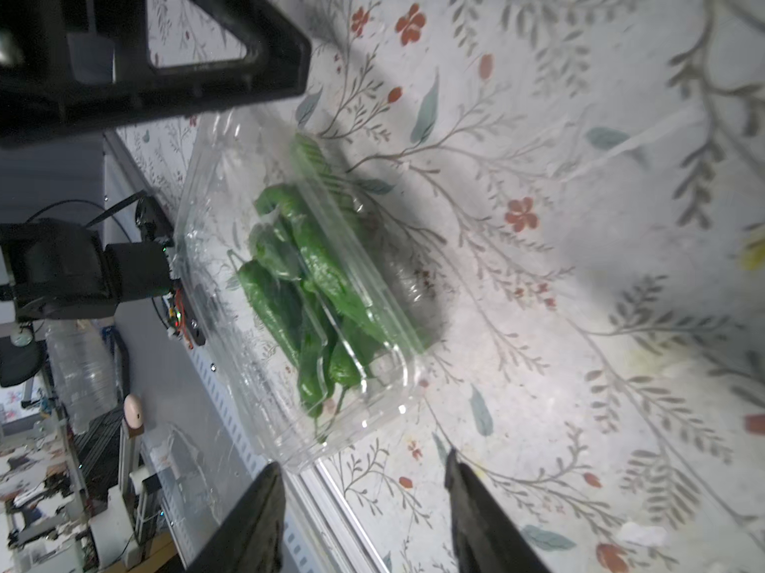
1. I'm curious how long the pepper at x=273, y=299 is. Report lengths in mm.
63mm.
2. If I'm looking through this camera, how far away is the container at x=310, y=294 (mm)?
201mm.
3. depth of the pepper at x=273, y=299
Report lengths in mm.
216mm.
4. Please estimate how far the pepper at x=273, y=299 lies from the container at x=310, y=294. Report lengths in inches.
1.2in.
